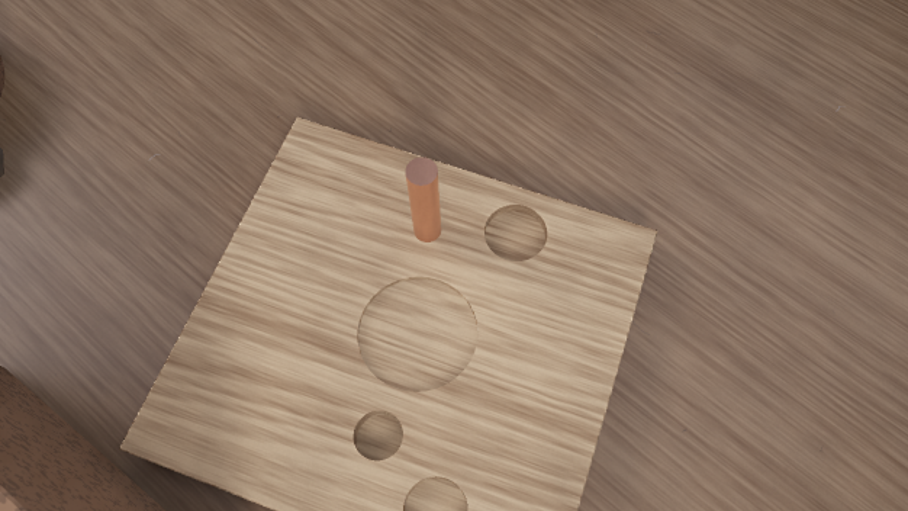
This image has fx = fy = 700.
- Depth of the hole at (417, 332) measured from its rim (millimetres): 3
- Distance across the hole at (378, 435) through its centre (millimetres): 20
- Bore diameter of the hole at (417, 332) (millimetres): 52
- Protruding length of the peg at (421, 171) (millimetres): 52
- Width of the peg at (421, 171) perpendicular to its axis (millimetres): 13
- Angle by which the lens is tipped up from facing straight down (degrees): 24
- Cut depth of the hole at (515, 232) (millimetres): 7
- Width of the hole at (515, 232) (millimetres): 29
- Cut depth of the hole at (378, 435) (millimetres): 10
